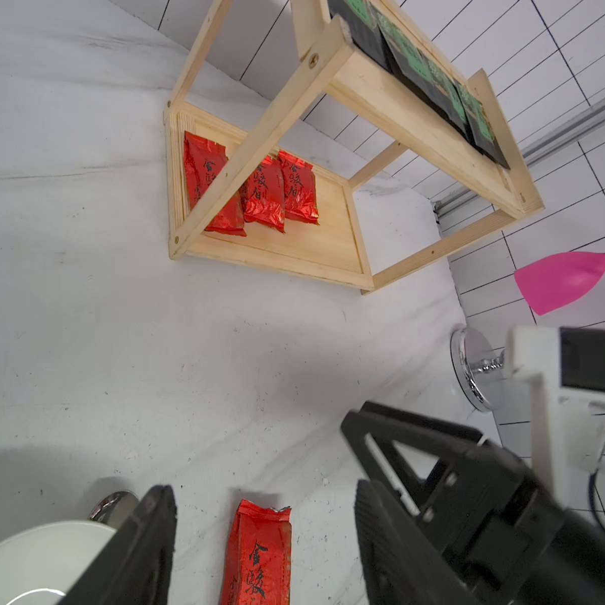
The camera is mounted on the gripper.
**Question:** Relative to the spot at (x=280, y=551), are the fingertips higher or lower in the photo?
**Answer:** Higher

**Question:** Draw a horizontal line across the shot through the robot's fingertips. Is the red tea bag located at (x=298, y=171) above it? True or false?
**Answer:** True

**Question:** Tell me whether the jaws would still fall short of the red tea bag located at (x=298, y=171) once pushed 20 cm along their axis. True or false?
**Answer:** True

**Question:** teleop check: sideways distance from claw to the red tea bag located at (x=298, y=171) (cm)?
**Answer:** right: 5.5

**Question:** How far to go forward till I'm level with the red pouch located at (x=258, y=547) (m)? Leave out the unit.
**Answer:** 0.096

